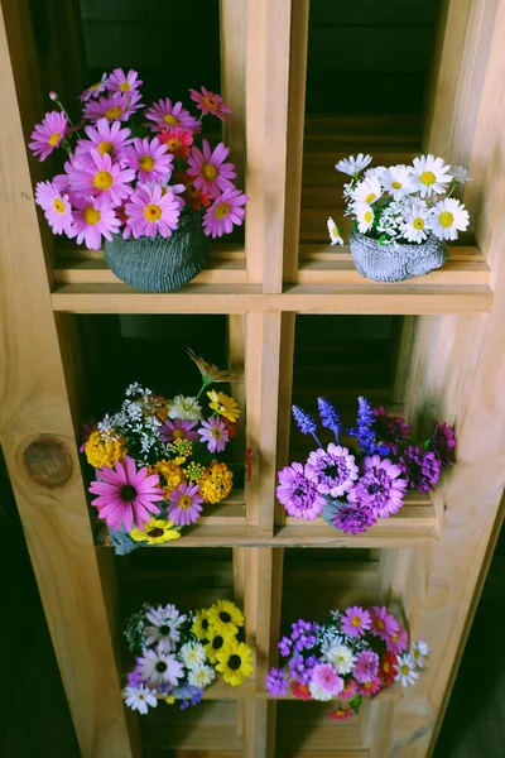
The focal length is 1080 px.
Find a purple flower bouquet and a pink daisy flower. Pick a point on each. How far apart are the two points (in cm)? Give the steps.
Purple flower bouquet: pixel (361, 468), depth ≈ 144.0 cm
Pink daisy flower: pixel (126, 495), depth ≈ 139.8 cm
Gap across the image ≈ 31.0 cm
Depth gap = 144.0 − 139.8 = 4.2 cm
Straight-line distance = √(gap across the image² + depth gap²) = √(31.0² + 4.2²) = 31.3 cm
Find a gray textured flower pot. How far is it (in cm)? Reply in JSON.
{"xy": [160, 257], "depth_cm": 123.0}
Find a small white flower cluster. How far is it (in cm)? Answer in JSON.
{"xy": [403, 200], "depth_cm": 122.8}
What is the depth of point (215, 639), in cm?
173.4
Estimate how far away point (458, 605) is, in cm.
163.5
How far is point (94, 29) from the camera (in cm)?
148.6
